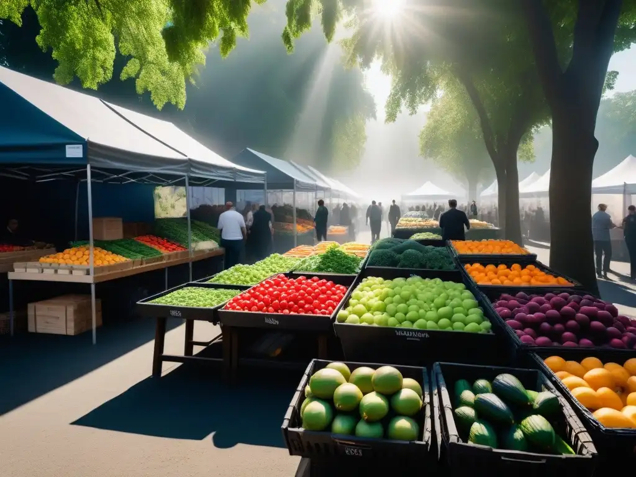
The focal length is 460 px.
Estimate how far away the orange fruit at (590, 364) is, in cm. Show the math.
Opposite edges: (581, 365), (601, 361)
Real size: about 13.4 cm
Size in the image = sqrt((601 - 581)^2 + (365 - 361)^2) = 20 px
Distance = focal length * real size / size in the image = 460 * 13.4 / 20 = 308.2 cm
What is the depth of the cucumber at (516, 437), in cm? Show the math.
Opposite edges: (515, 424), (515, 450)
Real size: about 12.8 cm
Size in the image = 450 - 424 = 26 px
Distance = focal length * real size / size in the image = 460 * 12.8 / 26 = 226.5 cm
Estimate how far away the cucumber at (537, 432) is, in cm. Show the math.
Opposite edges: (529, 415), (548, 449)
Real size: about 18.8 cm
Size in the image = sqrt((548 - 529)^2 + (449 - 415)^2) = 39 px
Distance = focal length * real size / size in the image = 460 * 18.8 / 39 = 221.7 cm
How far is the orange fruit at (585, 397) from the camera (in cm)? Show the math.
Opposite edges: (577, 387), (598, 408)
Real size: about 17.2 cm
Size in the image = sqrt((598 - 577)^2 + (408 - 387)^2) = 30 px
Distance = focal length * real size / size in the image = 460 * 17.2 / 30 = 263.7 cm
